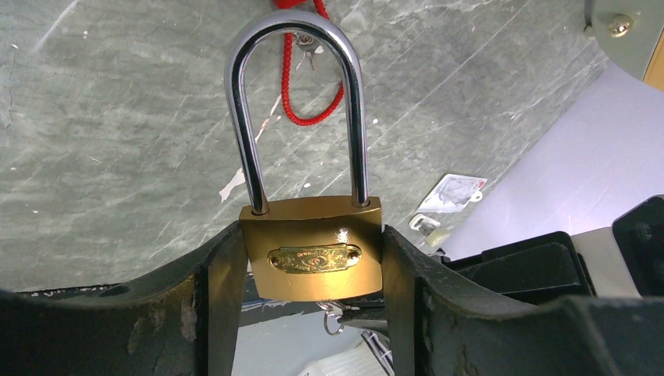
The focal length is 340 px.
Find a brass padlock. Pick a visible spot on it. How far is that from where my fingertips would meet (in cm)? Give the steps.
Where the fingertips would meet: at (317, 229), depth ≈ 14.9 cm
Brass padlock: at (312, 235), depth ≈ 13.2 cm
Ahead = object depth - fingertip depth = 13.2 - 14.9 = -1.7 cm
Right of the fingertips ≈ -0.1 cm
Down from the fingertips ≈ 0.0 cm
Straight-line distance = sqrt(ahead^2 + right^2 + down^2) = sqrt((-1.7)^2 + (-0.1)^2 + 0.0^2) = 1.7 cm
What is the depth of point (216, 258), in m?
0.099
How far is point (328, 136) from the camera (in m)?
0.320
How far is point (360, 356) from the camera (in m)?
0.944
